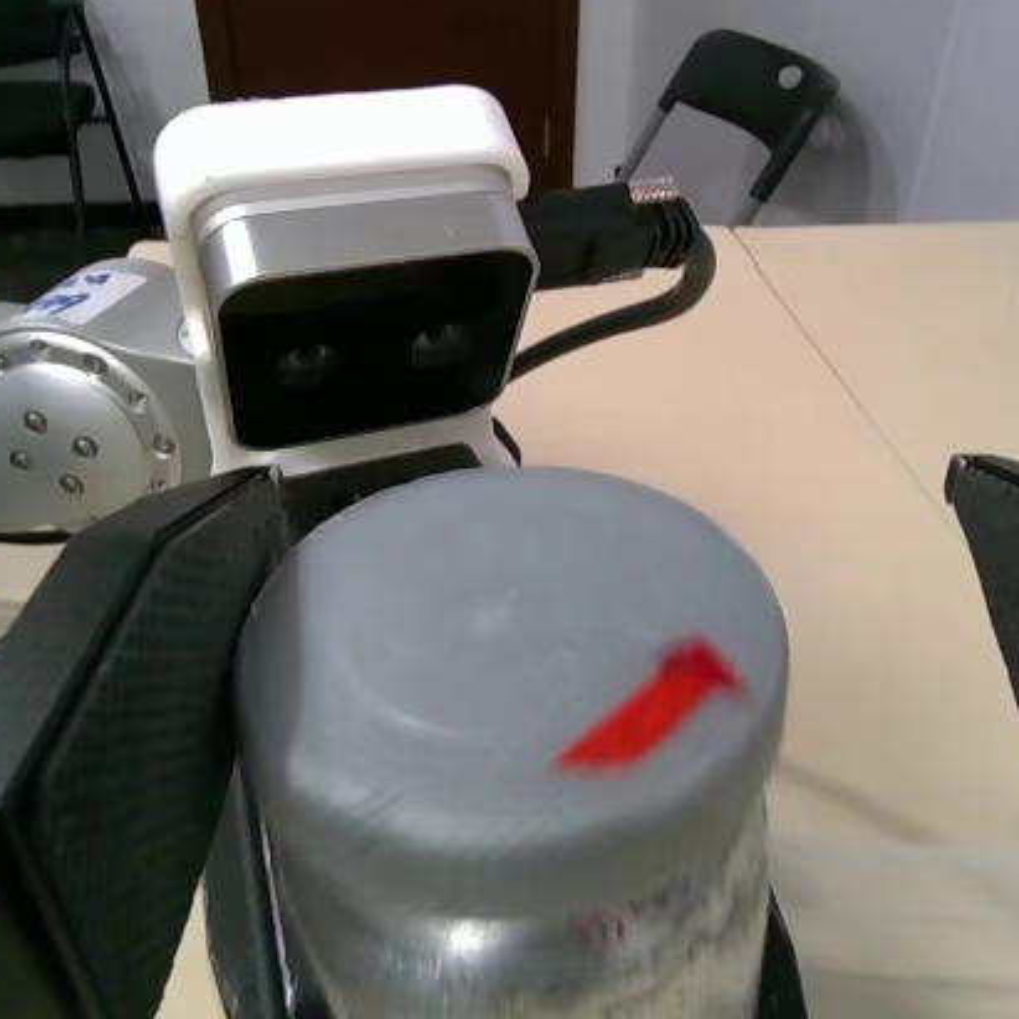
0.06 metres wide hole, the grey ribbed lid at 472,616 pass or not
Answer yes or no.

yes

